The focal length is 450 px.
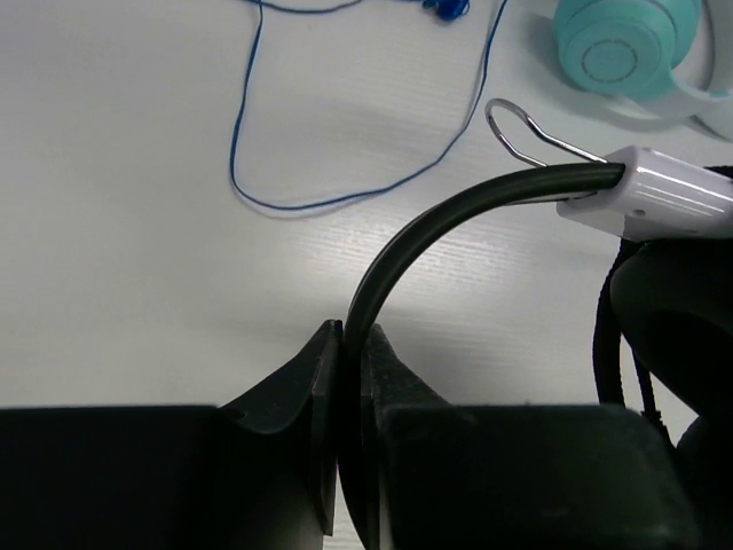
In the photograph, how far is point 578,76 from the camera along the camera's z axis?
30.6cm

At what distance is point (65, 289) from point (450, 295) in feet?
0.706

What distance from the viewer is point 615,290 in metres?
0.153

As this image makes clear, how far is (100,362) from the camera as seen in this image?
230 mm

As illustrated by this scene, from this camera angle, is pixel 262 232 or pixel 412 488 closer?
pixel 412 488

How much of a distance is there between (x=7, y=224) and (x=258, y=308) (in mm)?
134

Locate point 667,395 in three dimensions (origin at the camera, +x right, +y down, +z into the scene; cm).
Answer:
(20.8, 8.0, 31.0)

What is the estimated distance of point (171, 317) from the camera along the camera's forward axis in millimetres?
241

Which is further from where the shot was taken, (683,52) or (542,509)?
(683,52)

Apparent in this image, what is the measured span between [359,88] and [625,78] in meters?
0.177

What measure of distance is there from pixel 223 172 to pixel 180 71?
0.213 ft

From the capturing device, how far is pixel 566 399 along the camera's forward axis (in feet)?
0.957

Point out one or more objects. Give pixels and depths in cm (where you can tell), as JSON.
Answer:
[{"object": "black headband", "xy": [436, 218], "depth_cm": 11.8}, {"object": "thin blue cable", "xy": [234, 158]}]

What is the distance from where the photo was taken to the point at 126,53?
0.831ft

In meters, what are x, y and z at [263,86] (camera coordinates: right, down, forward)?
(-0.064, -0.118, 0.270)

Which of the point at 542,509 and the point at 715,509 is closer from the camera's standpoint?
the point at 542,509

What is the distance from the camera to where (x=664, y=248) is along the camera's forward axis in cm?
13.2

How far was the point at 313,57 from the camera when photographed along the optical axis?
28.0 cm
